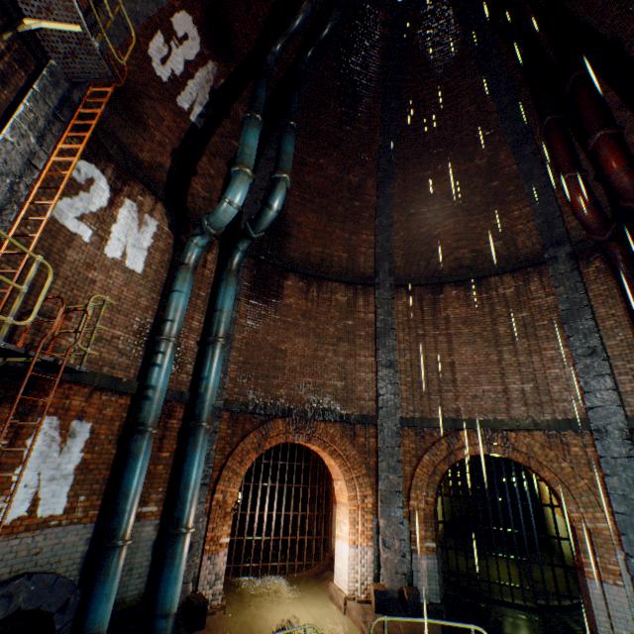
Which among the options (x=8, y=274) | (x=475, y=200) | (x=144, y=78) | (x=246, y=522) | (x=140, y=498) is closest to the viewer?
(x=8, y=274)

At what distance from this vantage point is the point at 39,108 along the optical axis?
17.8 ft

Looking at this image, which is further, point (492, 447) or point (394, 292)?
point (394, 292)

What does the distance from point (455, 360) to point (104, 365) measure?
974cm

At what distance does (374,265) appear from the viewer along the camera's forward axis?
12.2m

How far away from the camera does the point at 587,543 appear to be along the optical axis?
742cm

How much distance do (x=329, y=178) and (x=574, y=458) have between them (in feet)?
38.4

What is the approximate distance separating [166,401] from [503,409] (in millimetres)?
9265

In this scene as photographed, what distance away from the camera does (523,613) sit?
9250 mm

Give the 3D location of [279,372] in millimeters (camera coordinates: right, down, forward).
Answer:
(-1162, 1750, 9914)

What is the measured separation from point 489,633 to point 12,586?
1034 cm

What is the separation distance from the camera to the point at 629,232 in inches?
335

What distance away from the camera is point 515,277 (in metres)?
10.4

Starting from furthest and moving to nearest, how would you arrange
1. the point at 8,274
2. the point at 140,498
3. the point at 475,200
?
the point at 475,200
the point at 140,498
the point at 8,274

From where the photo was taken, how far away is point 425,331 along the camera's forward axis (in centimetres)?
1105

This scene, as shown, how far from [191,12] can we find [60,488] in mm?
11455

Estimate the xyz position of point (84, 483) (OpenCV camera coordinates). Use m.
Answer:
(-4.43, 3.18, 6.05)

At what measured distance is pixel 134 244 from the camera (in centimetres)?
762

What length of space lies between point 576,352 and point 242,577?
39.5 ft

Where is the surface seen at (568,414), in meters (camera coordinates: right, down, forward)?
(6.66, 2.59, 8.41)

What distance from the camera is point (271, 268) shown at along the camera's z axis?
11023mm

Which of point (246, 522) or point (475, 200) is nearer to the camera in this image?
point (246, 522)

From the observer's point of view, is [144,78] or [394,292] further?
[394,292]
